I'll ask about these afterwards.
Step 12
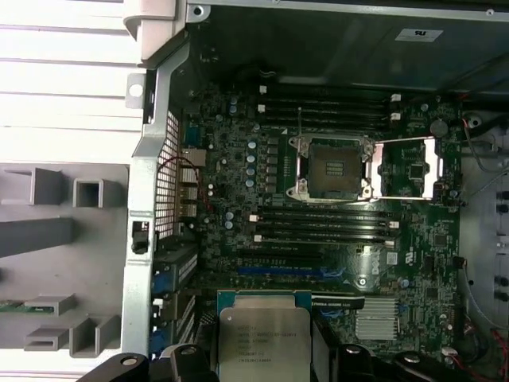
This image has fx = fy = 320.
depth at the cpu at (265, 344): 14.1 cm.
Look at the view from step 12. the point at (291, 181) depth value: 34.2 cm.
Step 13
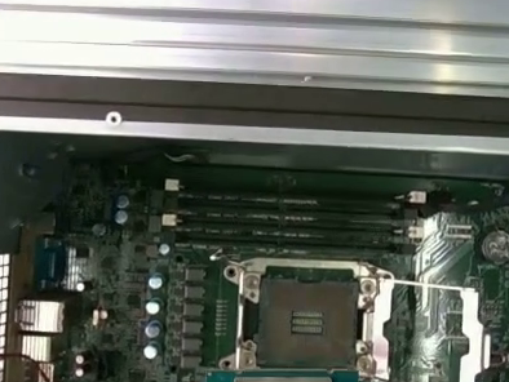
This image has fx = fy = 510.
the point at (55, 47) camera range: 33.8 cm.
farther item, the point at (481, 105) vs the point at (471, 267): The point at (471, 267).
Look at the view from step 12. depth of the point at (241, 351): 14.1 cm.
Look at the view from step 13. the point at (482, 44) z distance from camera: 33.9 cm.
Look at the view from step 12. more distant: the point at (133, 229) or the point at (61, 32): The point at (61, 32).
